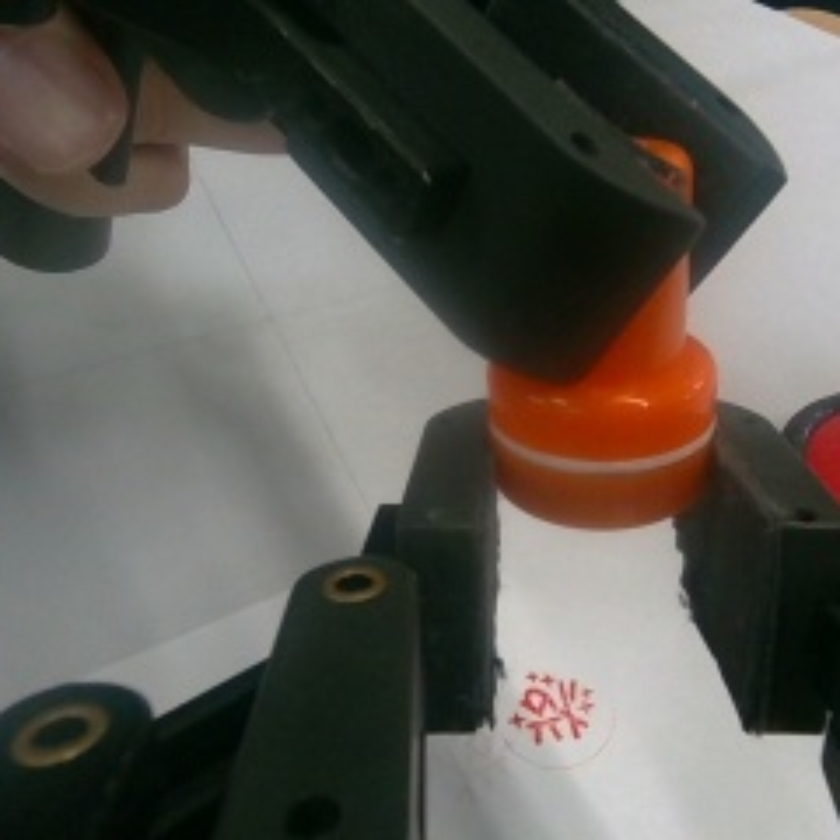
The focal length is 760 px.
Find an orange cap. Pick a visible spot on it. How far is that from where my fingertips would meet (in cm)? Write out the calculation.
Where the fingertips would meet: pixel (584, 463), depth ≈ 11.2 cm
Orange cap: pixel (603, 435), depth ≈ 8.0 cm
Forward = object depth − fingertip depth = 8.0 − 11.2 = -3.2 cm
Right of the fingertips ≈ 0.0 cm
Down from the fingertips ≈ -0.5 cm
Distance = √(forward² + right² + down²) = √((-3.2)² + 0.0² + (-0.5)²) = 3.2 cm
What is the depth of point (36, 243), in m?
0.166
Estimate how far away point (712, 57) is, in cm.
42.3
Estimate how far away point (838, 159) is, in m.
0.338
